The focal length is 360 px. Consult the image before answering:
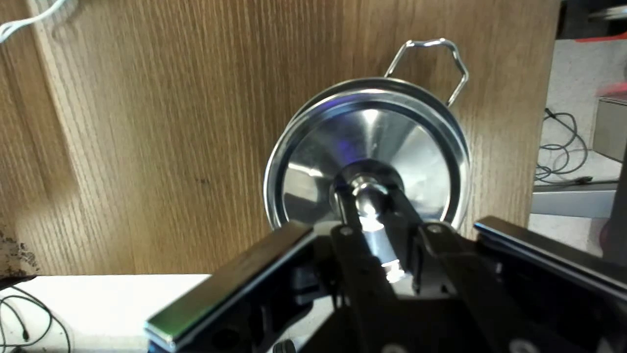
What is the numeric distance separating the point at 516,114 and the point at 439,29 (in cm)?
6.7

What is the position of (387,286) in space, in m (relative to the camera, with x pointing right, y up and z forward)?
(0.019, -0.029, 0.095)

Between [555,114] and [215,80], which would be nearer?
[215,80]

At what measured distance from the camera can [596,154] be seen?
0.942 m

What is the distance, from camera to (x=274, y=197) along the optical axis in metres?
0.183

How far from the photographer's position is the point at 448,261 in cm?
10.5

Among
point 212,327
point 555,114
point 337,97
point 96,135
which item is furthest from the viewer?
point 555,114

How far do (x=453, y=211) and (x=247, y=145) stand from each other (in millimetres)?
126

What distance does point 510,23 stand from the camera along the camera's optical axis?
19.4 cm

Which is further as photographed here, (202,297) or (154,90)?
(154,90)

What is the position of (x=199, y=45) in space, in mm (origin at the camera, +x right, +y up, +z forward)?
(-66, 76, 208)

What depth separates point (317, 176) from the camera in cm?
17.9

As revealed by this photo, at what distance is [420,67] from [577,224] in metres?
1.029

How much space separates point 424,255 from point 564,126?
101.8cm

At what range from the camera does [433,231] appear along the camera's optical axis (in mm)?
129

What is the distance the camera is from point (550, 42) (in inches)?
7.70

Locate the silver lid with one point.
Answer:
[374, 137]

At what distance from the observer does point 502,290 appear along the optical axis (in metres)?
0.092
